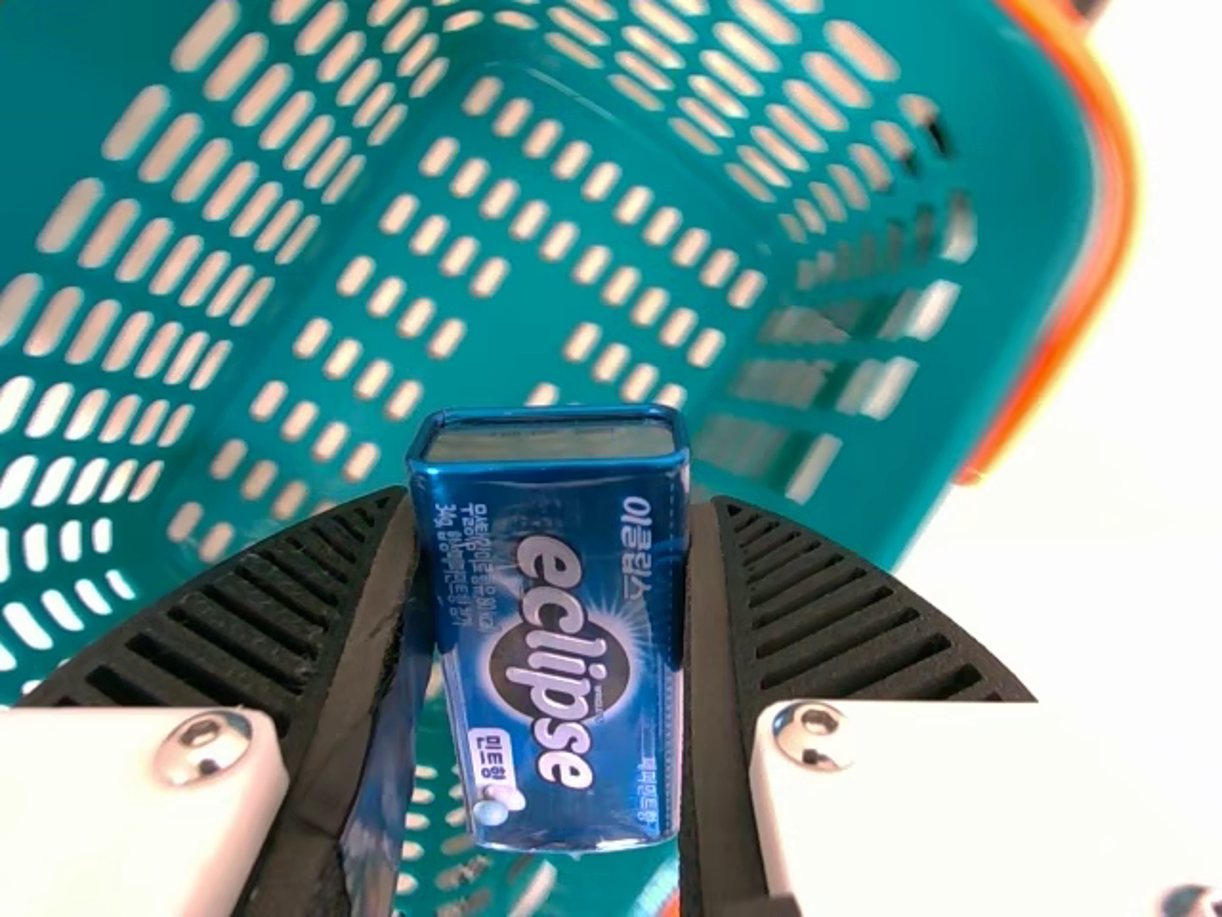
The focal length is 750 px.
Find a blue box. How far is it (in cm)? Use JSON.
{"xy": [548, 507], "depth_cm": 10.7}
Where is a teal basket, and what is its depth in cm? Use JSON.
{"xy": [302, 224], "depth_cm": 32.6}
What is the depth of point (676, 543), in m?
0.110
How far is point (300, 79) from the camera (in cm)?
27.0
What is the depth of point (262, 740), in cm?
6.7
